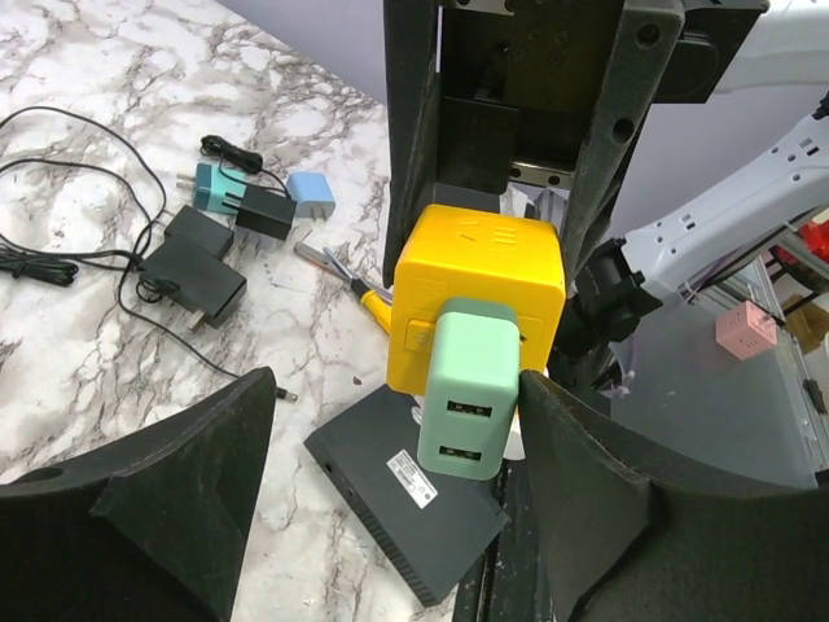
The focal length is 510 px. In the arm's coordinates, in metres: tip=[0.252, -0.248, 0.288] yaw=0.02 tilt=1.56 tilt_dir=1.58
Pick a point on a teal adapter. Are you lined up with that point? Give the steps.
Teal adapter: pixel (476, 350)
Spot straight below the gripper: (239, 575)
Offset right in the picture ≈ 0.020 m
Offset up in the picture ≈ 0.009 m
Picture right, in the arm's axes = (cos(yaw), sin(yaw)) = (cos(0.02), sin(0.02)) = (1.000, 0.020)
Picture up, in the arm's axes = (-sin(yaw), cos(yaw)) = (-0.020, 1.000)
Move = offset right · picture right + offset up · picture up = 0.020 · (1.000, 0.020) + 0.009 · (-0.020, 1.000) = (0.020, 0.009) m
Goal = tip + move = (0.252, -0.248) + (0.020, 0.009) = (0.272, -0.239) m
Distance to move = √(0.020² + 0.009²) = 0.022 m
Lined up (within 0.02 m)? 0.022 ≥ 0.02, so no
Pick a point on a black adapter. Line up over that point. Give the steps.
Black adapter: pixel (183, 271)
Spot straight below the gripper: (239, 575)
Offset right in the picture ≈ -0.096 m
Offset up in the picture ≈ 0.205 m
Picture right, in the arm's axes = (cos(yaw), sin(yaw)) = (cos(0.02), sin(0.02)) = (1.000, 0.020)
Picture up, in the arm's axes = (-sin(yaw), cos(yaw)) = (-0.020, 1.000)
Move = offset right · picture right + offset up · picture up = -0.096 · (1.000, 0.020) + 0.205 · (-0.020, 1.000) = (-0.100, 0.203) m
Goal = tip + move = (0.252, -0.248) + (-0.100, 0.203) = (0.152, -0.045) m
Distance to move = √((-0.100)² + 0.203²) = 0.226 m
Already lined up (within 0.02 m)? 0.226 ≥ 0.02, so no
